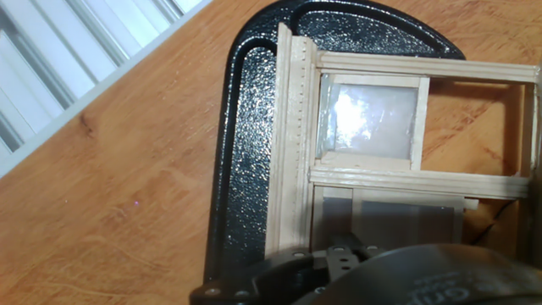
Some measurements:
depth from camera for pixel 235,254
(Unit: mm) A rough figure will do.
231 mm
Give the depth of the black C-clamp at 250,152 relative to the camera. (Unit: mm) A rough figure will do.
232 mm
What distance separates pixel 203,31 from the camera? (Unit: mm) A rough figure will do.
248 mm
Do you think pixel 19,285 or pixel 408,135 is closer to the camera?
pixel 408,135
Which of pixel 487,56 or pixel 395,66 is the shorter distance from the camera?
pixel 395,66
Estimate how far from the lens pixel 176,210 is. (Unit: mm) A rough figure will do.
245 mm
